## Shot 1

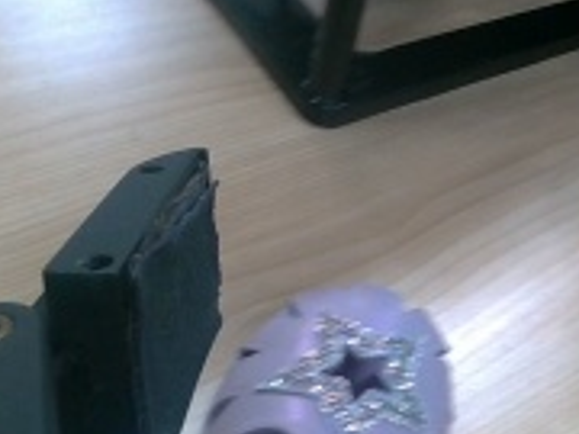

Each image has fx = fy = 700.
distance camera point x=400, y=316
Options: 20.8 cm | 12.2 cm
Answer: 20.8 cm
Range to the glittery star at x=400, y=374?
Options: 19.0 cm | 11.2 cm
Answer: 19.0 cm
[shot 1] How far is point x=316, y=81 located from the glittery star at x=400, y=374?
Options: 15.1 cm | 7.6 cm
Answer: 15.1 cm
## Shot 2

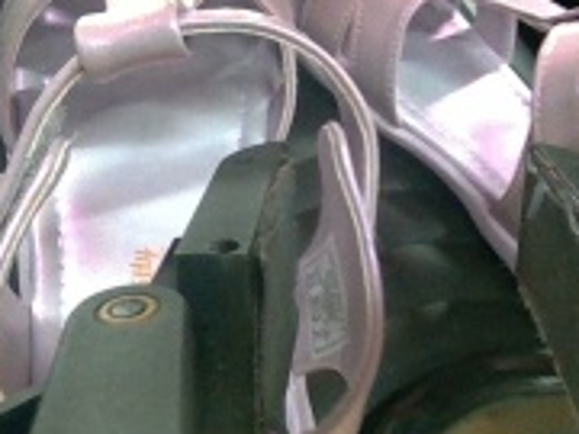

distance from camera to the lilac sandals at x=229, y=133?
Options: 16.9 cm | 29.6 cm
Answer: 16.9 cm
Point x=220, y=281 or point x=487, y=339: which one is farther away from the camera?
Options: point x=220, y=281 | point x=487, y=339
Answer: point x=487, y=339
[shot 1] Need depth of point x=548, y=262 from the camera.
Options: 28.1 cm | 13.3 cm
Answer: 28.1 cm
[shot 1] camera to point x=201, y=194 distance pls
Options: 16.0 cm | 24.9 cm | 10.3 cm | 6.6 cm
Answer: 10.3 cm
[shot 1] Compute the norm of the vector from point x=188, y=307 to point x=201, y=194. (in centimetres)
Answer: 1.7 cm
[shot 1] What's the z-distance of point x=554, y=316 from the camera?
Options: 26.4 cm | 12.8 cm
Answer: 26.4 cm
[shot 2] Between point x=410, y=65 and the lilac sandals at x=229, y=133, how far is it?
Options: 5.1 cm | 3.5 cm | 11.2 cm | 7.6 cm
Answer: 7.6 cm
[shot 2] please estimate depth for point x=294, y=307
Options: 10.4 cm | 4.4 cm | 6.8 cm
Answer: 10.4 cm
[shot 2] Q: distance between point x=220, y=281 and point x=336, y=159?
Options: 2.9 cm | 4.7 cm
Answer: 2.9 cm
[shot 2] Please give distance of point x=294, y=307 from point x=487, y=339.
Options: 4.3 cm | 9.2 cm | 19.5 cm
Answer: 9.2 cm
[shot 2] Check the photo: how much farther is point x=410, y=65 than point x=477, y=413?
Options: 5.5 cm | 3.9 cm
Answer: 5.5 cm
